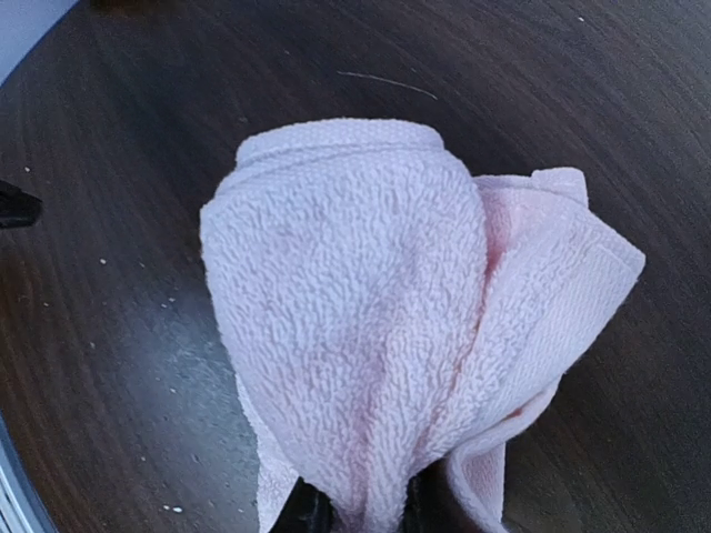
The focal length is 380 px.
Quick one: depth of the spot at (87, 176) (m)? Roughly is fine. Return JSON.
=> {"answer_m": 0.20}
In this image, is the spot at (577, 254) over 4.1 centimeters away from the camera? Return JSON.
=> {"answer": true}
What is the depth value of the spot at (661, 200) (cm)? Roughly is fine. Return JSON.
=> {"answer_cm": 15}
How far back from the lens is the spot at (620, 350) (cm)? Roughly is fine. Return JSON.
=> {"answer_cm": 14}
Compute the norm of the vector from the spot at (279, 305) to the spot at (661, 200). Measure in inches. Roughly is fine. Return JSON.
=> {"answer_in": 8}
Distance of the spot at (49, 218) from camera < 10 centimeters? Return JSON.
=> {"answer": false}
